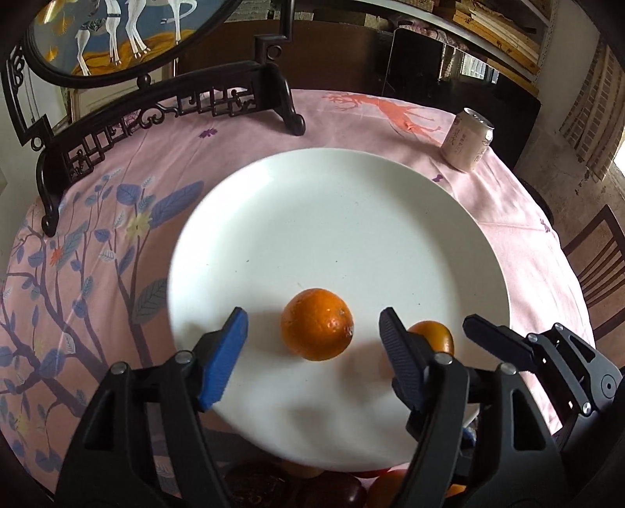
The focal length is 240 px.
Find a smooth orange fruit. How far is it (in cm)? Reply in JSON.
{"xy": [315, 323], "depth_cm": 11.6}
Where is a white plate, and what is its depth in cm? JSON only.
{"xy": [354, 224], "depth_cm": 20.9}
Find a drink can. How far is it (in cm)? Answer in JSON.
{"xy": [469, 136], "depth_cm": 25.9}
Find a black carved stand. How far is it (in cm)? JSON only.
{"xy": [237, 88], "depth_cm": 28.2}
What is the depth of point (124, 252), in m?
0.169
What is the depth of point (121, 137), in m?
0.221
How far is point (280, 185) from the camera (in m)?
0.206
